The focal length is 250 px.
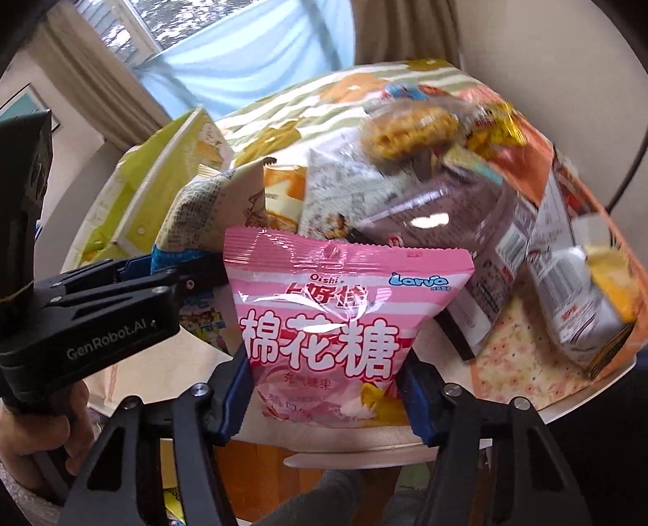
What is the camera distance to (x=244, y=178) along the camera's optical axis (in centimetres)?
10.0

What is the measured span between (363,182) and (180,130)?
0.884ft

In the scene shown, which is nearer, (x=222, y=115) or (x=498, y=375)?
(x=498, y=375)

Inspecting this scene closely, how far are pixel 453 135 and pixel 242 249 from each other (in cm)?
17.8

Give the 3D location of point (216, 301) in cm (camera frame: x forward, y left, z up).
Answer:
(12.6, 5.7, -2.0)

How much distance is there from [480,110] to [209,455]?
0.34 m

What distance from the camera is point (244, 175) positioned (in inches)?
3.93

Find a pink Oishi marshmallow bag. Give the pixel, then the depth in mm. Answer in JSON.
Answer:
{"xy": [327, 320], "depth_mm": 90}

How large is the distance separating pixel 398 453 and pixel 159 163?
359mm

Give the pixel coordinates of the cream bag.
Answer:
[208, 209]

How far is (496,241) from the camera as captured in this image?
12.6 centimetres

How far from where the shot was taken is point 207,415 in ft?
0.21

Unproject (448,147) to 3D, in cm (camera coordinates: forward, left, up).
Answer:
(16.3, -9.4, 8.9)

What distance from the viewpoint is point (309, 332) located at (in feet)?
0.29

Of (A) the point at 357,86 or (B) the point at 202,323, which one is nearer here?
(B) the point at 202,323

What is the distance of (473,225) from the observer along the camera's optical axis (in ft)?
0.43

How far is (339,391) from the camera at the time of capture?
92 millimetres

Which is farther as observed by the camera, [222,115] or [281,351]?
[222,115]

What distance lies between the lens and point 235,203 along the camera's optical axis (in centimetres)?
10.5
